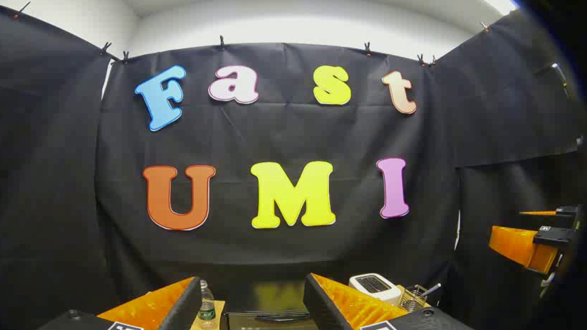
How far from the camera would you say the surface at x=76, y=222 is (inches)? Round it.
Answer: 21 in
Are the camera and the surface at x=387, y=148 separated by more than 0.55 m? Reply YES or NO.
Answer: YES
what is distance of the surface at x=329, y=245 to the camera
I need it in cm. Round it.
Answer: 82 cm
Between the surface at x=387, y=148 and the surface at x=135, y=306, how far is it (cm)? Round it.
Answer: 99 cm
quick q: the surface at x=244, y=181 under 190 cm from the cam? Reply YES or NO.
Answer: YES
